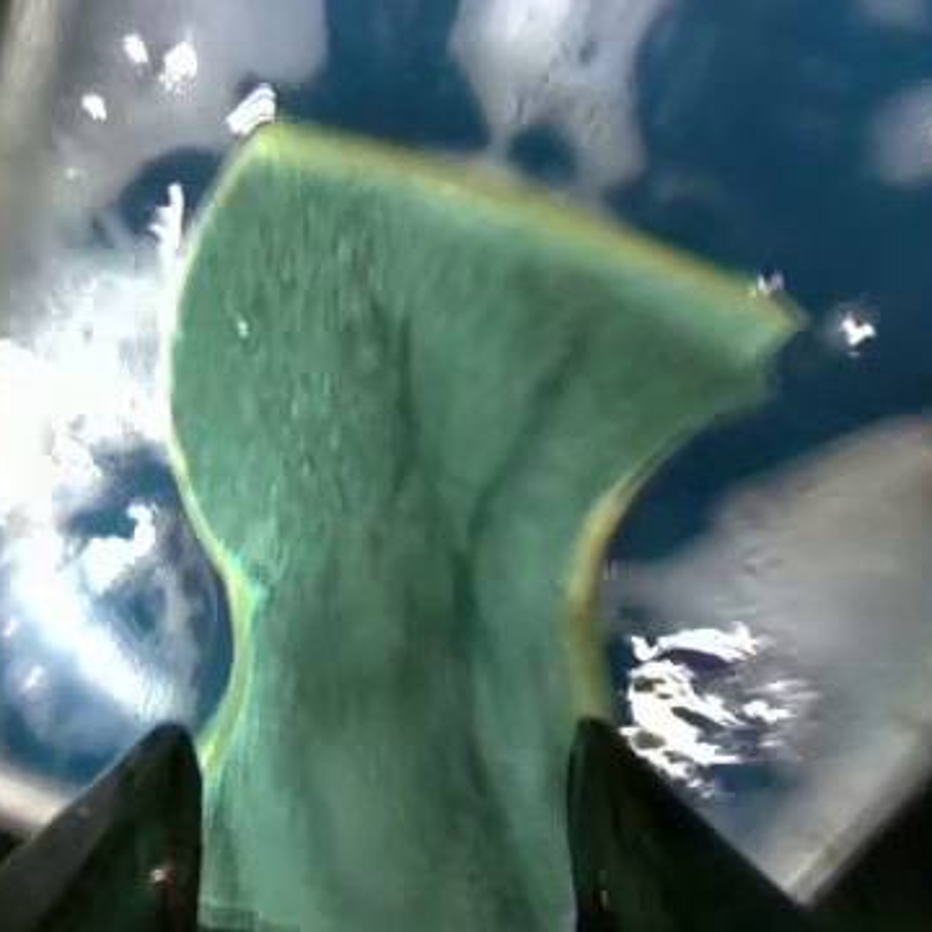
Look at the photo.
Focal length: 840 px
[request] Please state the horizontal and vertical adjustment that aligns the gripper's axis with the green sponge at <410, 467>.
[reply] 4 millimetres to the right, 21 millimetres up
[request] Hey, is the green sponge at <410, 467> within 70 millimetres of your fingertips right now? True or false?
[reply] True
